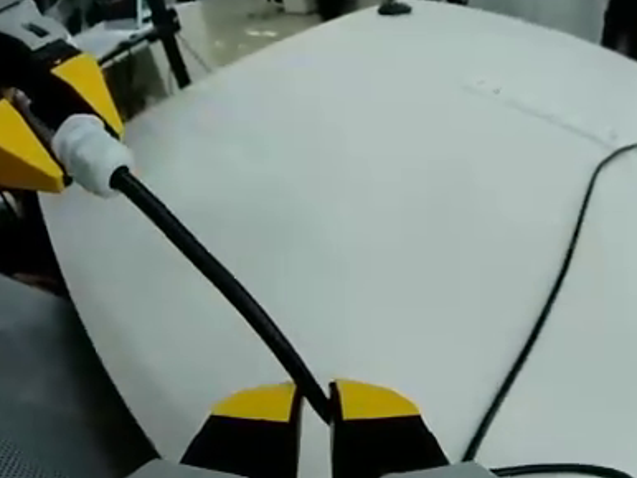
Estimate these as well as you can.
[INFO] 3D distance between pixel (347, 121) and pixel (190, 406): 37.4 centimeters.
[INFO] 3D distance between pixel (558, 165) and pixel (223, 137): 43.3 centimeters.
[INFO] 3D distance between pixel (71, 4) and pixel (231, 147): 541.8 centimeters.
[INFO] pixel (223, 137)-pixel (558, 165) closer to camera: Pixel (558, 165).
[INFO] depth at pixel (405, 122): 42.0 centimeters.
